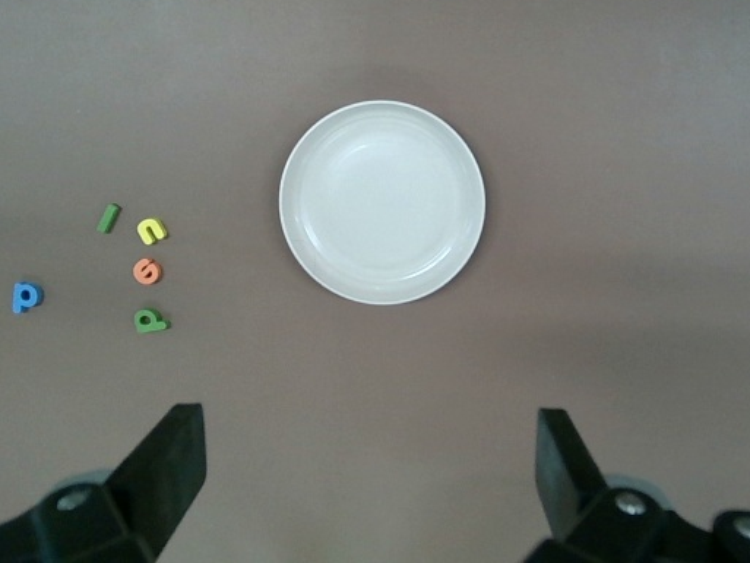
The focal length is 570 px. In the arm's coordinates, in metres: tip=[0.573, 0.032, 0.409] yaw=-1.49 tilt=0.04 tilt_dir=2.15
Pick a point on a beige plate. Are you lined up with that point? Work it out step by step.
Beige plate: pixel (383, 202)
Spot straight below the gripper: (411, 220)
Error right in the image ≈ -0.027 m
Error up in the image ≈ 0.018 m
Image right, in the arm's axes = (cos(yaw), sin(yaw)) = (cos(-1.49), sin(-1.49)) = (0.081, -0.997)
Image up, in the arm's axes = (-sin(yaw), cos(yaw)) = (0.997, 0.081)
Move = error right × image right + error up × image up = -0.027 × (0.081, -0.997) + 0.018 × (0.997, 0.081) = (0.016, 0.028) m
New position = tip + move = (0.573, 0.032) + (0.016, 0.028) = (0.589, 0.060) m
Length of the move = √(0.016² + 0.028²) = 0.032 m
Lined up (within 0.02 m)? 0.032 ≥ 0.02, so no
